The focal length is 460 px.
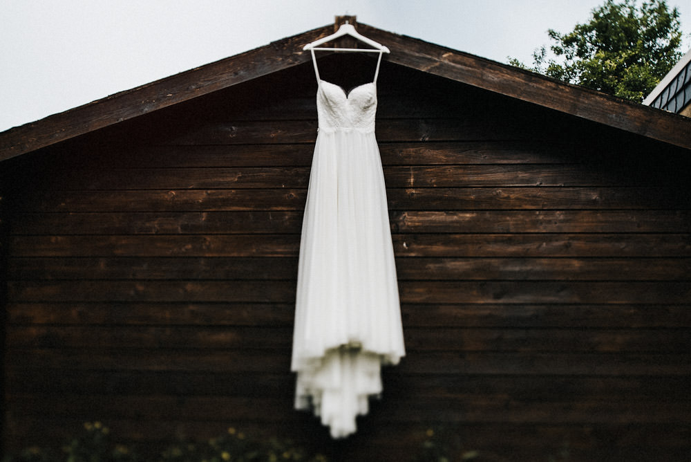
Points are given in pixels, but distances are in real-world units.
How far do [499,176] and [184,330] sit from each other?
192cm

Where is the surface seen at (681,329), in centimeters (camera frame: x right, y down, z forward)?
(177, 52, 245)

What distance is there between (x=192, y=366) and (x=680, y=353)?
2.59 meters

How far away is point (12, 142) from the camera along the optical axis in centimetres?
234

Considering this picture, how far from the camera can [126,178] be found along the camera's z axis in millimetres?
2635

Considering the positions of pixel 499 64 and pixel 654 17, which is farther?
pixel 654 17

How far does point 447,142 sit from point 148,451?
232 centimetres

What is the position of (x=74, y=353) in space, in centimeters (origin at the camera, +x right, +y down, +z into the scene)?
(-148, 67, 254)

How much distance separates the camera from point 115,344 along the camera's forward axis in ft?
8.31

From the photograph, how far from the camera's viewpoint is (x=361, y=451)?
7.88 feet

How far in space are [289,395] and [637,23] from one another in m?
17.4

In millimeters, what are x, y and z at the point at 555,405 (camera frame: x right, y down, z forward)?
(1096, 909, 2416)

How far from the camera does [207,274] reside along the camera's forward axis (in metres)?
2.55

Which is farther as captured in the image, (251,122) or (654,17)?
(654,17)

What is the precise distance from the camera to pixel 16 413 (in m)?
2.50

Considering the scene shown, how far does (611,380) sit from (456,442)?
2.89 ft

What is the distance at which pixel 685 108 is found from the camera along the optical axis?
11.3 feet

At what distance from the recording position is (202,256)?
2.57m

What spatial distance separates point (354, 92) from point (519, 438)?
1982 millimetres

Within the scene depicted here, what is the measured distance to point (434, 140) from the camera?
2.59 meters

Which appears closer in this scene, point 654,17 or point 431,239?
point 431,239
